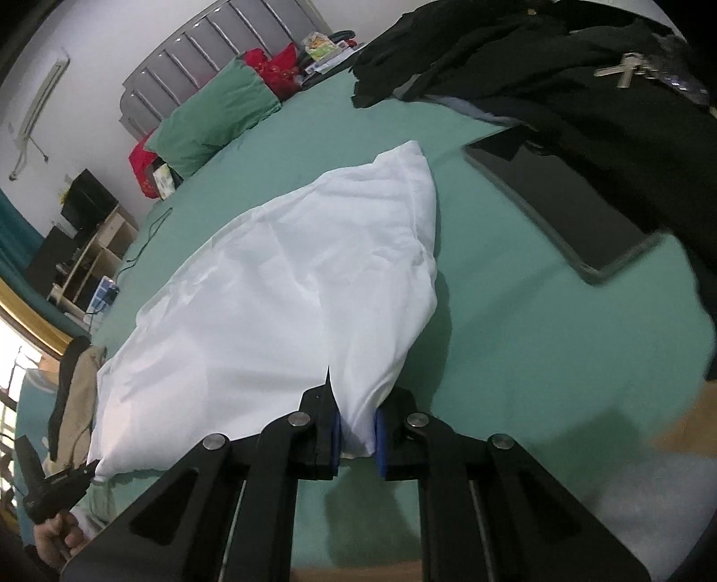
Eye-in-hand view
Operator: How far off is the spot at pixel <492, 390> from whoever took this picture (cm)? Roughly is fine.
Robot: 11 centimetres
Operator: What's the range from the camera to the green pillow at <215, 120> (cm)? Roughly is fine.
Robot: 88 centimetres
Operator: how far the green pillow at <215, 120> from the spot at pixel <387, 88>
(in cm) Roughly is fine.
Robot: 93 centimetres
